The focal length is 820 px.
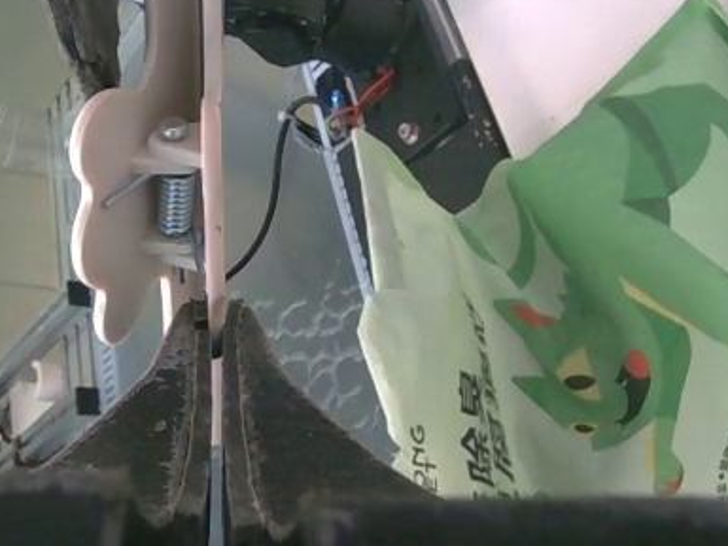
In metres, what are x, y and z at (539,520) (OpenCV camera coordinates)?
(0.007, 0.010, 0.036)

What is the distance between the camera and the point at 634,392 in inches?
14.76

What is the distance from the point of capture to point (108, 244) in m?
0.126

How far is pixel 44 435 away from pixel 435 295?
23.89 inches

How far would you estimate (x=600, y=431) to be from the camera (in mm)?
375

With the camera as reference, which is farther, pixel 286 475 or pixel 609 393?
pixel 609 393

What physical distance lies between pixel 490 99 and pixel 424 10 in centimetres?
8.9

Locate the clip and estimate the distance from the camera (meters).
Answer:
(176,61), 0.125 meters

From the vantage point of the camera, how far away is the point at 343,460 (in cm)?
8.2

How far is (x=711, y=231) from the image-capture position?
33.7 cm

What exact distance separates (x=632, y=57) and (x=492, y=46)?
0.307 feet

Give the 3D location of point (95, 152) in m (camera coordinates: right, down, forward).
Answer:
(-0.041, -0.019, 0.120)

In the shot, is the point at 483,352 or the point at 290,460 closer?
the point at 290,460

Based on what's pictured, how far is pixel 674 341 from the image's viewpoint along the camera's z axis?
0.355 m

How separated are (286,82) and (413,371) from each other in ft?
1.155

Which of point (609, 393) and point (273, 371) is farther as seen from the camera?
point (609, 393)

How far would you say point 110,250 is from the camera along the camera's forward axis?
0.126m

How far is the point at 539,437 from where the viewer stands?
1.290ft
